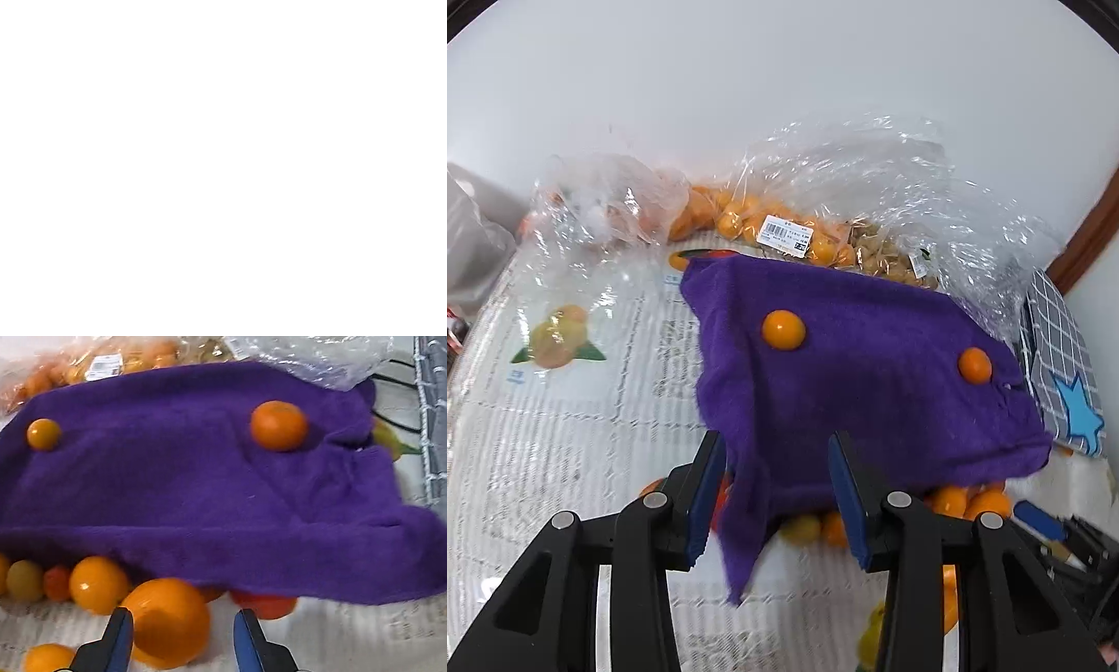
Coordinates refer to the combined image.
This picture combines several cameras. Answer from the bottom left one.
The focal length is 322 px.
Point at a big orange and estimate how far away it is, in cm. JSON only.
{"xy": [171, 624], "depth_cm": 13.0}
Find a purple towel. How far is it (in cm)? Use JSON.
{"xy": [176, 494], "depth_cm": 21.7}
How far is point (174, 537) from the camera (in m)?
0.153
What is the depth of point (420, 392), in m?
0.207
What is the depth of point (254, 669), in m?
0.082
